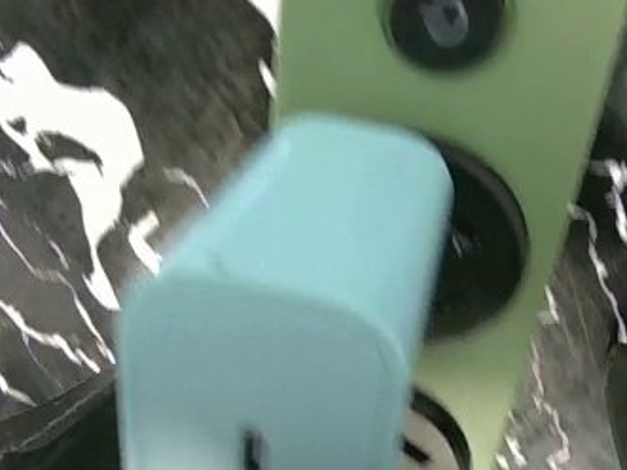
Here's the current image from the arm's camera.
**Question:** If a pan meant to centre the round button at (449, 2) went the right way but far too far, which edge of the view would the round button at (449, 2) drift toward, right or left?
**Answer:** left

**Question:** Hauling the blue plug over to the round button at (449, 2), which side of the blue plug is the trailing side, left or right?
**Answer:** left

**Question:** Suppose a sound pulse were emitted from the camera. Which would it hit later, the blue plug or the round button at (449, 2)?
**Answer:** the round button

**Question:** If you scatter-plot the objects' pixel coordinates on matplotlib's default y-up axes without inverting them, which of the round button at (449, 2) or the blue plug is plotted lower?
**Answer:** the round button

